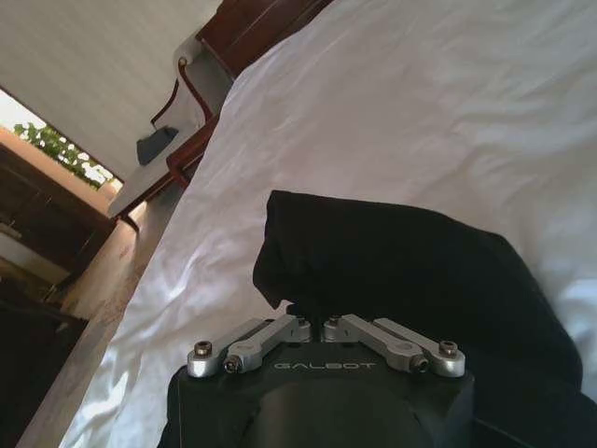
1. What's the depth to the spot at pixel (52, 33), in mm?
about 3233 millimeters
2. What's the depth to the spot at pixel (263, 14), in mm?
about 2620 millimeters
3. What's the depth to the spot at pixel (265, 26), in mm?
about 2671 millimeters
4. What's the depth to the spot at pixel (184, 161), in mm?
about 1760 millimeters
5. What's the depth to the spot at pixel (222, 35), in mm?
about 2737 millimeters
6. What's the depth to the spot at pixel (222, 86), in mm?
about 3090 millimeters
